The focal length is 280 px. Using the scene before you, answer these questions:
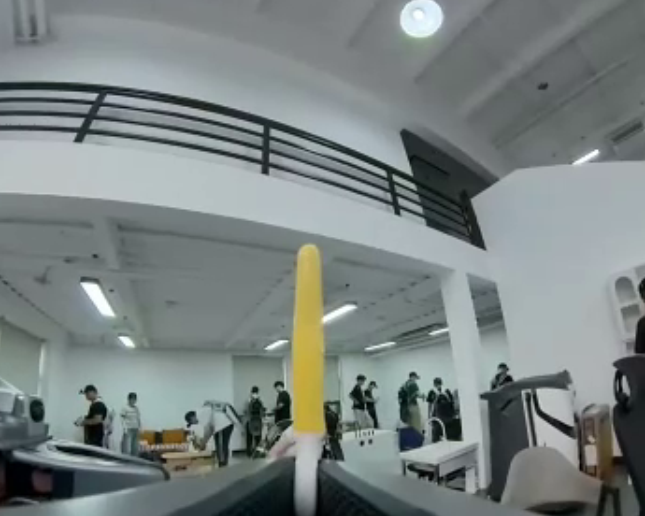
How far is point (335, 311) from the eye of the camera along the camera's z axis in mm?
3956

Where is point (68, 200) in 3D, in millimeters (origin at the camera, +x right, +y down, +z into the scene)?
(-1643, -457, 1508)

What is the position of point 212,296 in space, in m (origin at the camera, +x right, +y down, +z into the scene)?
(-1.600, 0.518, 3.913)

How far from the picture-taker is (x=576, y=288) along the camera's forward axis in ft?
8.34

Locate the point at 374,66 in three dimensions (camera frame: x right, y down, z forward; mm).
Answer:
(861, -3226, 4459)

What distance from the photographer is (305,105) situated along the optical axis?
3537 mm

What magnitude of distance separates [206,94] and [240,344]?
15.981ft

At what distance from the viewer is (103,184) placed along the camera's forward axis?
5.300 feet

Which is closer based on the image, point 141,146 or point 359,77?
point 141,146

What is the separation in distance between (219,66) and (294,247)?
2455 mm

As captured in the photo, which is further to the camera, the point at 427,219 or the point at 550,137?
the point at 550,137

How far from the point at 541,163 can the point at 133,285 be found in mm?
8743

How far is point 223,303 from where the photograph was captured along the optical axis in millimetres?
4191

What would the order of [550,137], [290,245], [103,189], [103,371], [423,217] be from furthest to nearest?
[550,137] > [103,371] > [423,217] > [290,245] > [103,189]

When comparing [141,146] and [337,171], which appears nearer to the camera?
[141,146]

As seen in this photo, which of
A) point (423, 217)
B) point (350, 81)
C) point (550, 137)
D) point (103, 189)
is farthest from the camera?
point (550, 137)

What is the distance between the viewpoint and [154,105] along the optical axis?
234.1 centimetres

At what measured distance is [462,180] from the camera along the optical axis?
6732 millimetres

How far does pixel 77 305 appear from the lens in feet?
12.07

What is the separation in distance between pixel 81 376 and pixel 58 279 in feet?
10.71

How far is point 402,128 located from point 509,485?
15.637 ft

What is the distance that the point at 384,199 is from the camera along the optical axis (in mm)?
3240

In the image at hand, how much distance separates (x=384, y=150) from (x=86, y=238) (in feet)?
12.18
